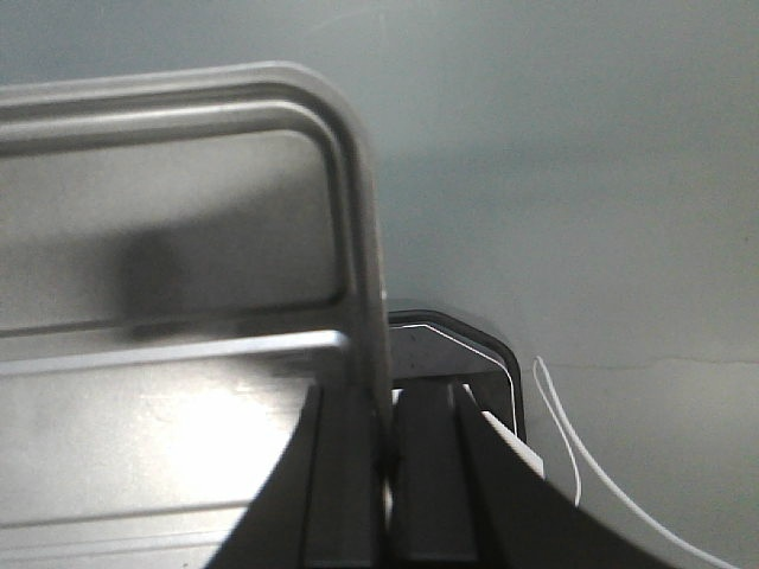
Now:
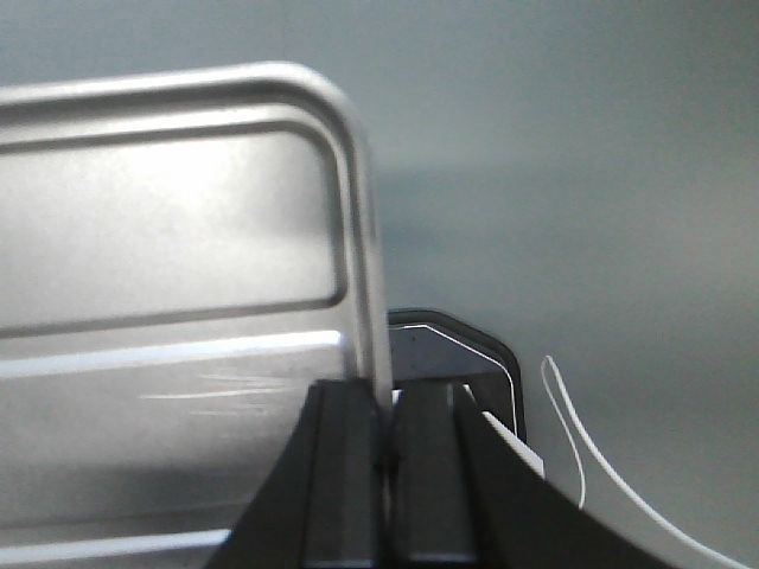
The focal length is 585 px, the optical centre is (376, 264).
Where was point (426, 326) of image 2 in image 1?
[426, 325]
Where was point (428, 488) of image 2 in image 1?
on the gripper
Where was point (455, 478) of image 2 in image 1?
on the gripper
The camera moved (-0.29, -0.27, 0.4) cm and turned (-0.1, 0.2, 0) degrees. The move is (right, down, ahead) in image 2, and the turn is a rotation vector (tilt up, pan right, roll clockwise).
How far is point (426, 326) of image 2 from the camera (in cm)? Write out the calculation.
Same point in image 1: (426, 325)
Lens distortion: small
Without the rotation = (426, 325) rotated by (0.1, -0.2, 0) degrees = (424, 324)
Shift in x = 424 − 426 = -2 px, too small to triangulate
Depth by eye ≈ 87.8 cm
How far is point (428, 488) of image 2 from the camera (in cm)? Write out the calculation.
Same point in image 1: it moves with the camera, so can't triangulate
Depth by eye ≈ 8.8 cm
